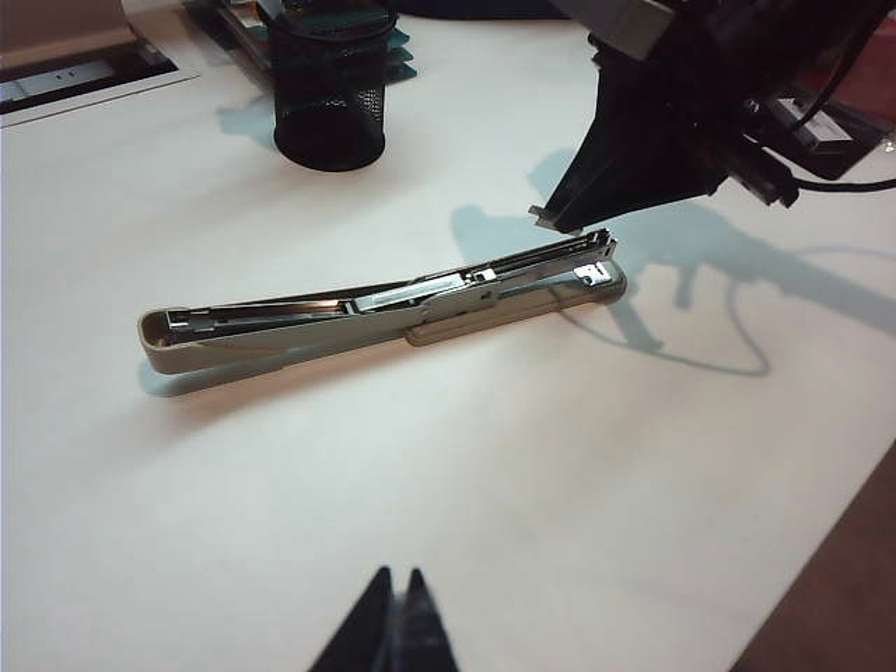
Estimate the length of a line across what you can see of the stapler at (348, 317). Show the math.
True span: about 29.4 cm
Opposite edges: (146, 355), (621, 268)
Apparent span = sqrt((621 - 146)^2 + (355 - 268)^2) = 483 px
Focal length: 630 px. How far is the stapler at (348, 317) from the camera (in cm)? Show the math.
Depth = focal length * true span / apparent span = 630 * 29.4 / 483 = 38.3 cm
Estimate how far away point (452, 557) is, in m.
0.299
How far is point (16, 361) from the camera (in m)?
0.333
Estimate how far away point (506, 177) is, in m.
0.499
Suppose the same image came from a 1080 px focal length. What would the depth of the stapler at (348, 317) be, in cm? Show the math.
Depth = focal length * true span / apparent span = 1080 * 29.4 / 483 = 65.7 cm
